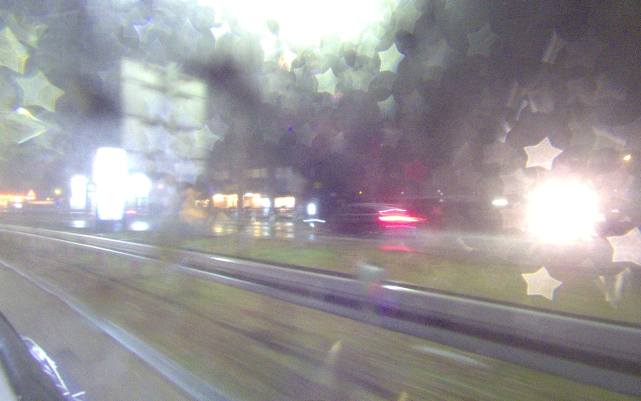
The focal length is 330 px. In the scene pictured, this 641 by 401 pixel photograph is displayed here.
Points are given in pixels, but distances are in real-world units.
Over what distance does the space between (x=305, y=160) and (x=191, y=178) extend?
16.4m

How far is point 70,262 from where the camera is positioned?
25.0 feet

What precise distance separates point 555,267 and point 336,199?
121 feet

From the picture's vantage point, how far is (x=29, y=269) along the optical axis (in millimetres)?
7330

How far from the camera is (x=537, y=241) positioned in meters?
12.1

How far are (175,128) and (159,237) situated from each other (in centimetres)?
487

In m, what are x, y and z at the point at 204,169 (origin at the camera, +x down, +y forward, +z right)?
(-0.94, 10.95, -3.66)

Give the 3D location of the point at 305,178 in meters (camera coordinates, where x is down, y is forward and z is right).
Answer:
(-2.21, 36.47, -1.08)

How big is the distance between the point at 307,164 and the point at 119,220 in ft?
74.4

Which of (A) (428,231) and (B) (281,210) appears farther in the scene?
(B) (281,210)

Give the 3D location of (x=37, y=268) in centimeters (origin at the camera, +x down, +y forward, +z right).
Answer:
(145, 715, -596)

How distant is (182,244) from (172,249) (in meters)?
0.95

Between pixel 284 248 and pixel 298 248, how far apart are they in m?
0.44

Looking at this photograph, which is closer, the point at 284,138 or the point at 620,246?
the point at 284,138

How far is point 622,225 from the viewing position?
22321 mm

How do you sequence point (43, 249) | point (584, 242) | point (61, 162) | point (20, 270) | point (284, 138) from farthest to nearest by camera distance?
point (61, 162), point (584, 242), point (43, 249), point (20, 270), point (284, 138)

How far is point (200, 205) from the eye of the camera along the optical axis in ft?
100

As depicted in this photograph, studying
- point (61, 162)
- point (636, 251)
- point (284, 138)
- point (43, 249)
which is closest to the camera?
point (284, 138)

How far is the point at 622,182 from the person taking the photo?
56015 millimetres

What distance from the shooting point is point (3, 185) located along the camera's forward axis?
37543 mm

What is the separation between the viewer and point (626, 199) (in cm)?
5577

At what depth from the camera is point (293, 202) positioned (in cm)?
3702

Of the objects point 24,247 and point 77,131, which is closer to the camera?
point 24,247
